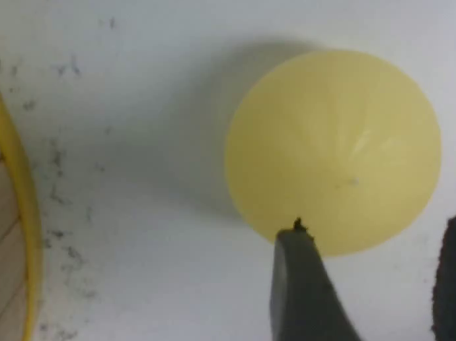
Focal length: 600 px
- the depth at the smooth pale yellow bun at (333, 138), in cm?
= 14.7
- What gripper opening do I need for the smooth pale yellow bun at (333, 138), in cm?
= 5.5
